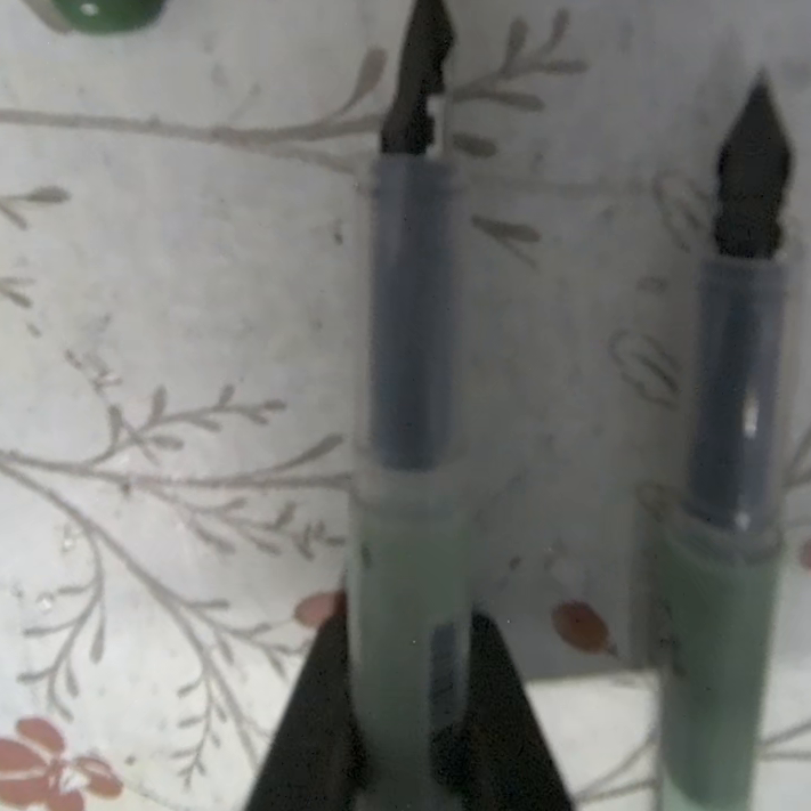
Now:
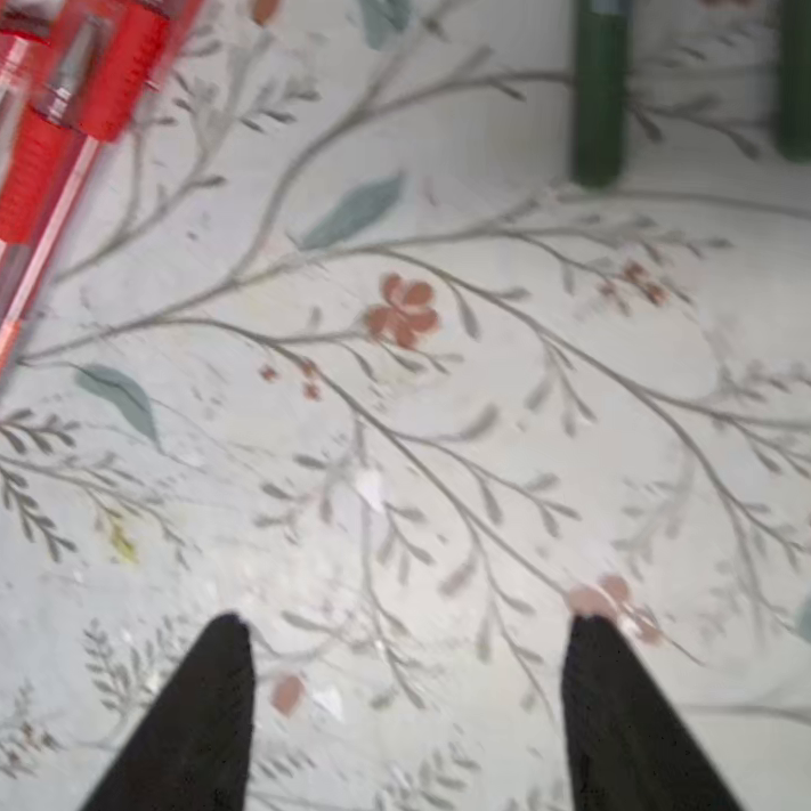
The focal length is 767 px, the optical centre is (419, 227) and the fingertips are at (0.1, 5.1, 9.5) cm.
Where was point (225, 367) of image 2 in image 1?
out of view
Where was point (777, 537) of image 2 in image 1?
[250, 641]
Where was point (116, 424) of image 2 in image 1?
out of view
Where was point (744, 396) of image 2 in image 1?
[152, 445]
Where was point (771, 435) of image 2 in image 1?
[208, 499]
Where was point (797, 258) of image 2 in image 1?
[181, 209]
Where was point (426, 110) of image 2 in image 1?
out of view
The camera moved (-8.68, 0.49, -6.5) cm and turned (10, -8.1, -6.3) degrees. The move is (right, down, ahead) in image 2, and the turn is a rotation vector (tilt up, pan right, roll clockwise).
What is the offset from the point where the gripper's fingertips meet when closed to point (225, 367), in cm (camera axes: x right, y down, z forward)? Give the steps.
Same point in image 1: out of view, so can't triangulate
Depth: about 17.7 cm
Right of the camera: about -4.5 cm
Down from the camera: about 3.0 cm
Offset = (right, down, depth) - fingertips = (-4.5, 3.0, 17.7) - (0.1, 5.1, 9.5) = (-4.6, -2.1, 8.2) cm
If I closed now, would that point be between the fingertips? no
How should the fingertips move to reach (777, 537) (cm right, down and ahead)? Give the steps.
Same point in image 1: (250, 641)
Lens distortion: small
With the camera's turn undone = (250, 641) rotated by (-10, 8.1, 6.3) degrees = (292, 801)
Parallax in x = 292 - 777 = -485 px
Pixels from centre = 292 - 419 = -127 px
Depth = (focal length * move right - pixels from centre * move ahead) / parallax = (767 * (-8.68) - (-127) * (-6.5)) / (-485) = (-6657.56 - 825.5) / (-485) = -7483.06 / (-485) = 15.4 cm
Right of the camera: about 7.2 cm
Down from the camera: about 5.8 cm
Offset = (right, down, depth) - fingertips = (7.2, 5.8, 15.4) - (0.1, 5.1, 9.5) = (7.1, 0.7, 5.9) cm
If I closed now, would that point be between the fingertips? no
